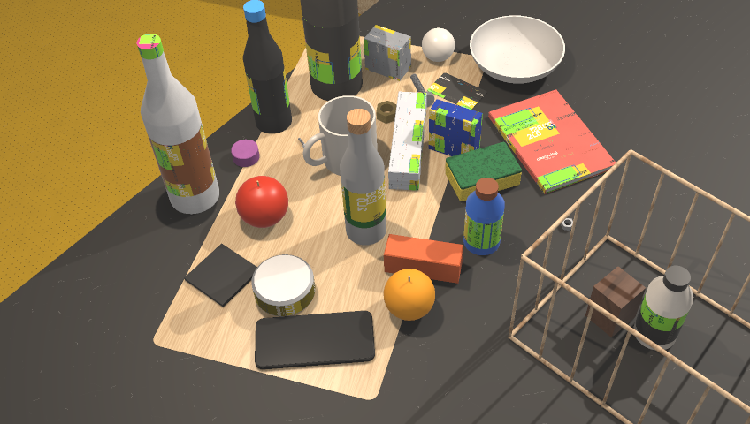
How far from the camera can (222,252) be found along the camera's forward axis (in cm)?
126.6

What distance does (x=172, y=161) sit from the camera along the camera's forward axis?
123.0cm

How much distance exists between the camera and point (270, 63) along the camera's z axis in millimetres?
1312

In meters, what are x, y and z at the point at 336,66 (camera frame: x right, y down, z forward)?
(-0.061, -0.232, 1.404)

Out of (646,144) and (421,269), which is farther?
(646,144)

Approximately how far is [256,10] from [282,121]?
21.1 centimetres

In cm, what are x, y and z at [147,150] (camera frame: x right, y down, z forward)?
(-61.5, -16.6, 237.4)

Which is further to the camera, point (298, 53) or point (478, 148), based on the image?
point (298, 53)

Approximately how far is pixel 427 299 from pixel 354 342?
0.112 m

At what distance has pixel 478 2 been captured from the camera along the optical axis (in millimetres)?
1616

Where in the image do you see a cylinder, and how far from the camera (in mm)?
(245,153), 1368 mm

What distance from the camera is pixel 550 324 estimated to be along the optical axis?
3.866 feet

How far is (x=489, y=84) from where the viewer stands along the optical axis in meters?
1.477

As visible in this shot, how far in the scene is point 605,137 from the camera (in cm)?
139.1

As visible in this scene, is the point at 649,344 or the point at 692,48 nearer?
the point at 649,344

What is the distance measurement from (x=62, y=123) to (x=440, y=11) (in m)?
1.310

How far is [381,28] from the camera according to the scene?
57.95 inches

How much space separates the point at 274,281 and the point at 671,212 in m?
0.588
